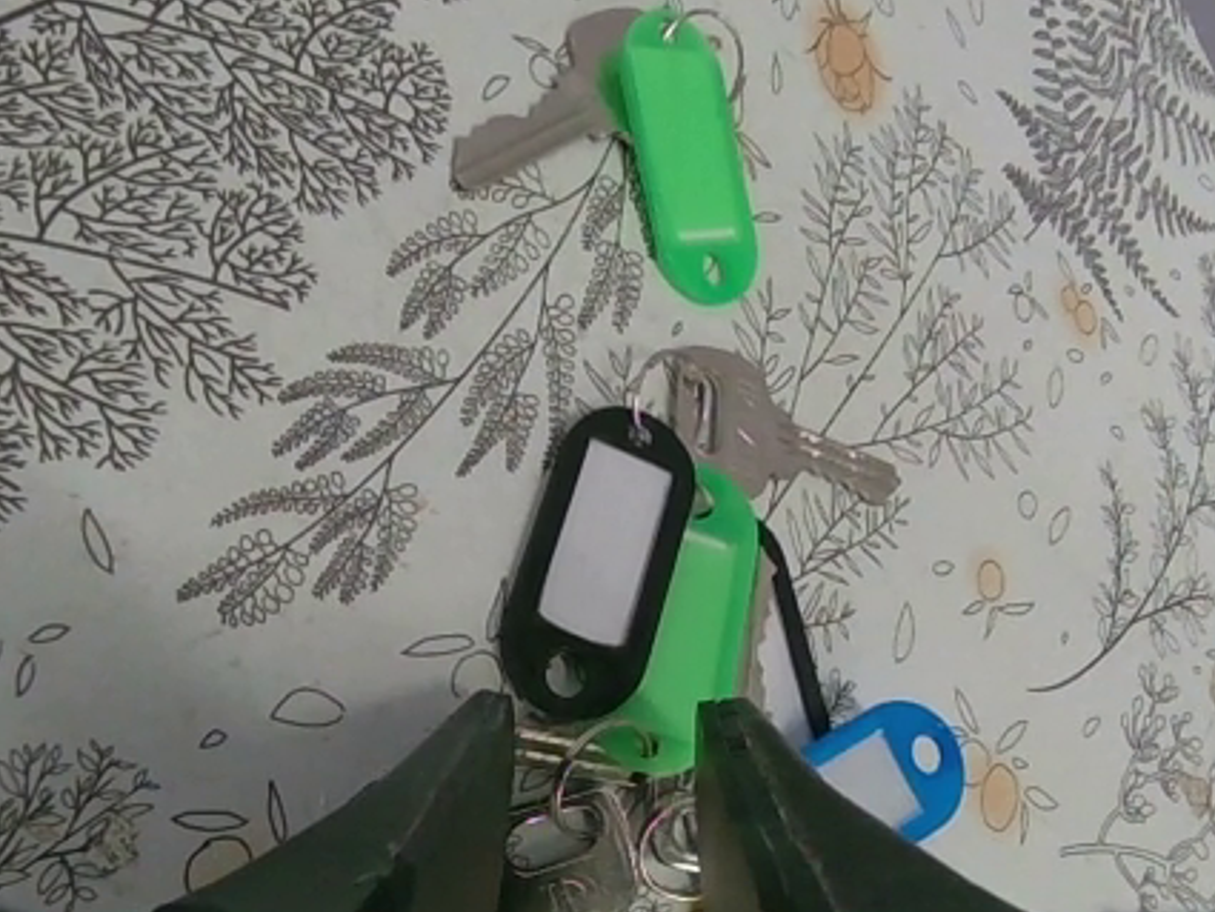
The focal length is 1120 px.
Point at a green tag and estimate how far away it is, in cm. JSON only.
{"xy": [670, 81], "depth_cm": 18.3}
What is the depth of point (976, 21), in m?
0.25
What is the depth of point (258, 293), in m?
0.14
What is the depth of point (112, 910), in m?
0.12
